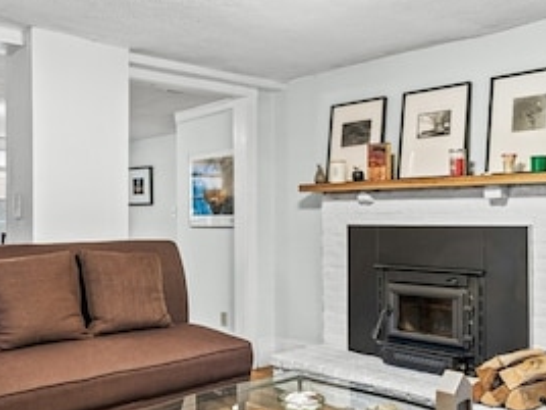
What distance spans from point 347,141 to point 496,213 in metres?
1.22

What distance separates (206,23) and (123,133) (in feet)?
2.86

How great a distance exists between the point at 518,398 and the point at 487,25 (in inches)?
78.9

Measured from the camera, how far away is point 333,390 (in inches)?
102

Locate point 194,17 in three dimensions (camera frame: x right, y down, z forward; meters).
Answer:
(-0.43, -1.00, 3.43)

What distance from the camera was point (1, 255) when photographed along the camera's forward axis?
310 centimetres

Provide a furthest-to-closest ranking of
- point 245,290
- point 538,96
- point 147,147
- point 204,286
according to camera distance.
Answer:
1. point 147,147
2. point 204,286
3. point 245,290
4. point 538,96

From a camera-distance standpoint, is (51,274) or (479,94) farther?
(479,94)

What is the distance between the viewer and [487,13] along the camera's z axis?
347cm

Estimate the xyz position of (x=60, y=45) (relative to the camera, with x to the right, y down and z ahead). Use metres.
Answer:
(-1.23, -0.91, 3.64)

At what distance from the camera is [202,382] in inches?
118

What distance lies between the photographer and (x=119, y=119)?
3.89m

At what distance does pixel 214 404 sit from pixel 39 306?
1.06 m

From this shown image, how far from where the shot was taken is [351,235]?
175 inches

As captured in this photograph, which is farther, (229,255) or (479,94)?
(229,255)

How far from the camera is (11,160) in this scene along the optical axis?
12.3 feet

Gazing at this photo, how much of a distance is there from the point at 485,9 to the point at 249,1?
122cm

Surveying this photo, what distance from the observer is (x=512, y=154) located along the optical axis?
3646mm

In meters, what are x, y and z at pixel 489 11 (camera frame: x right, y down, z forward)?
(1.11, -1.00, 3.44)

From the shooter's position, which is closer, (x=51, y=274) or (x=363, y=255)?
(x=51, y=274)

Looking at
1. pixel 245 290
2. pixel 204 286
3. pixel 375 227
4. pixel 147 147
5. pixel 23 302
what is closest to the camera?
pixel 23 302

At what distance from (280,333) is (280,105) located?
1.82m

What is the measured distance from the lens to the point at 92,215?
148 inches
